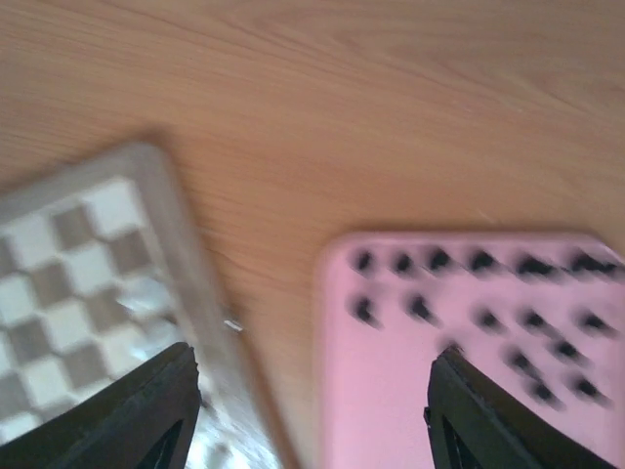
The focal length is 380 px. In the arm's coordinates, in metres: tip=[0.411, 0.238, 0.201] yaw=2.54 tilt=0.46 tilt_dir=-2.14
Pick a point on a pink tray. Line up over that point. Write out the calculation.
Pink tray: at (381, 347)
Going straight down, the gripper lands at: (322, 283)
Offset right in the image ≈ 0.044 m
Offset up in the image ≈ -0.047 m
Image right, in the arm's axes = (cos(yaw), sin(yaw)) = (cos(2.54), sin(2.54)) = (-0.824, 0.566)
Image up, in the arm's axes = (-sin(yaw), cos(yaw)) = (-0.566, -0.824)
Move = offset right × image right + offset up × image up = 0.044 × (-0.824, 0.566) + (-0.047) × (-0.566, -0.824) = (-0.010, 0.064) m
Target = tip + move = (0.411, 0.238) + (-0.010, 0.064) = (0.401, 0.302) m
Length of the move = √((-0.010)² + 0.064²) = 0.065 m
Lined up before moving (within 0.02 m)? 0.065 ≥ 0.02, so no
